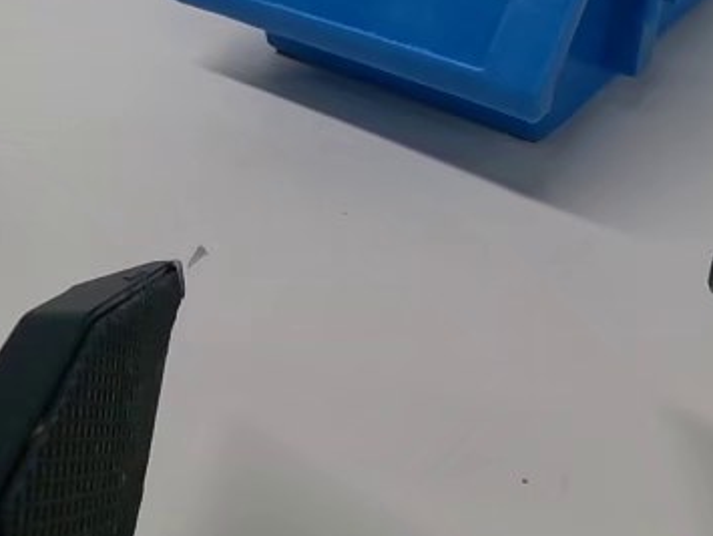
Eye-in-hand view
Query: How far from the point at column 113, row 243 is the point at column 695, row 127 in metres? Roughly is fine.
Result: 0.15 m.
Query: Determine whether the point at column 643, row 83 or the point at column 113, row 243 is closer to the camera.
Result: The point at column 113, row 243.
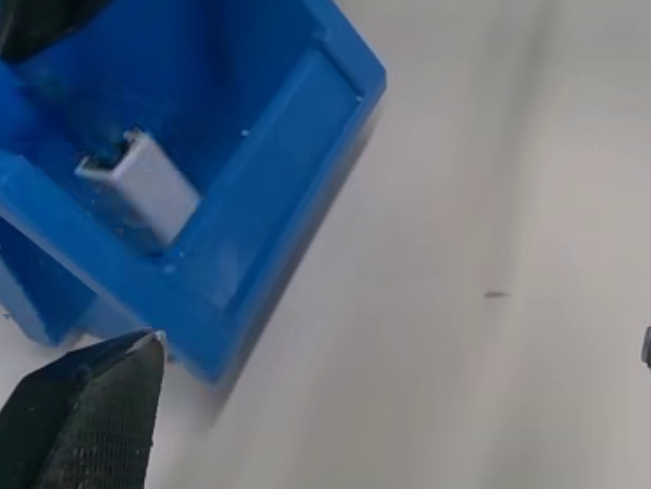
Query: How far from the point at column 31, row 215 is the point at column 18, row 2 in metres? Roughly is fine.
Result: 0.04 m.
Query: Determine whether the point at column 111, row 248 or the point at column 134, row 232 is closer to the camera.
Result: The point at column 111, row 248.
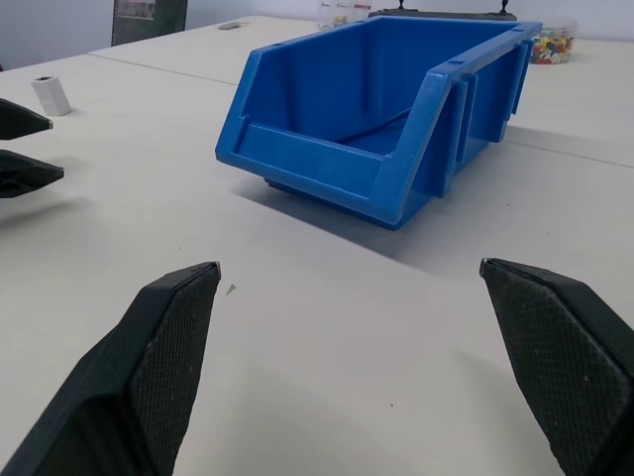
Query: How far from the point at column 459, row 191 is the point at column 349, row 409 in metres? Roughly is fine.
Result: 0.16 m.
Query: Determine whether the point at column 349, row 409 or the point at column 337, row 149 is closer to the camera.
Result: The point at column 349, row 409.
